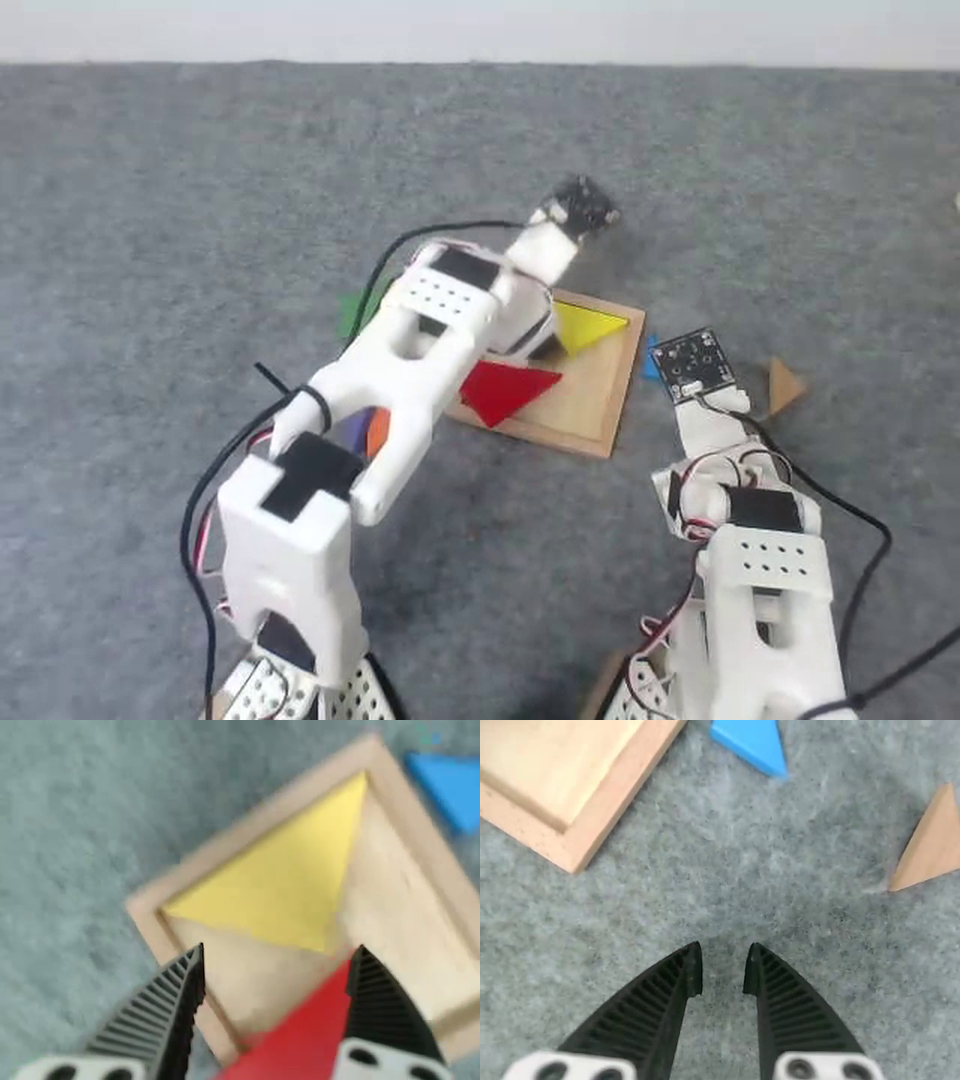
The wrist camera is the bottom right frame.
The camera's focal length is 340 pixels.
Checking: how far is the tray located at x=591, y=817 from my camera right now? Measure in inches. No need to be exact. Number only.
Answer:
5
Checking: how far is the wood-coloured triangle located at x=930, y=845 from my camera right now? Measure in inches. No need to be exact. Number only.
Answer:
5
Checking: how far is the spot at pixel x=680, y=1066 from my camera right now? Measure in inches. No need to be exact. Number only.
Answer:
5
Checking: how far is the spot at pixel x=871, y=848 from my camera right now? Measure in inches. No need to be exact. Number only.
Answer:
6
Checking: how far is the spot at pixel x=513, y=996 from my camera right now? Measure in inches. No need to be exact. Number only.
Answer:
5
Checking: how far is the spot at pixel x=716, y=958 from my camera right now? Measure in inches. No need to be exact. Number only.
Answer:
5
